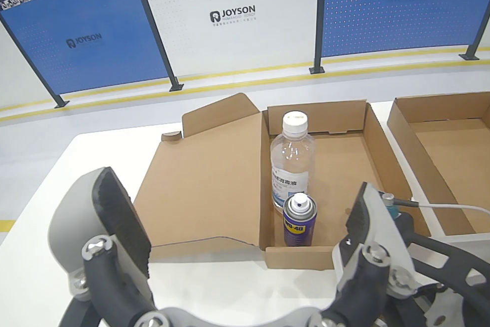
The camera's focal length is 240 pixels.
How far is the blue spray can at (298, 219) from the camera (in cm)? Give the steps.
True size ≈ 4.1 cm
Opposite edges: (283, 219), (315, 219)
Apparent size = 315 − 283 = 32 px
Depth = focal length × true size / apparent size = 240 × 4.1 / 32 = 30.7 cm
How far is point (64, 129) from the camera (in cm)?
230.3
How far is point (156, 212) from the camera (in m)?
0.437
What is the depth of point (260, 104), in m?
2.061
